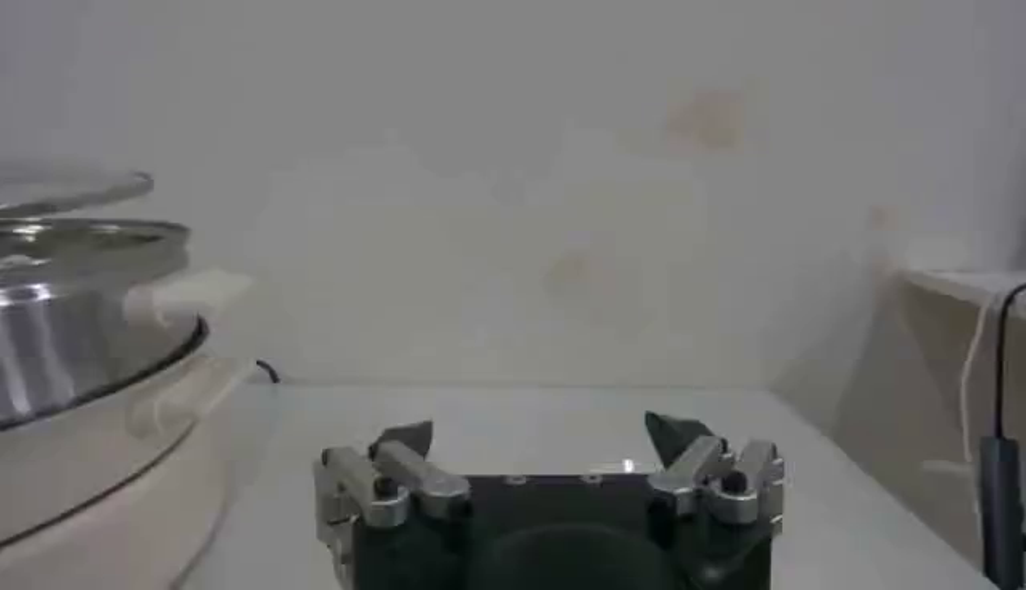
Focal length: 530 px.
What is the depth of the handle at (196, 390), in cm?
31.7
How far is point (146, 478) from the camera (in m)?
0.303
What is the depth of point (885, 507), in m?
0.418
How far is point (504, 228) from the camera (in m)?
0.600
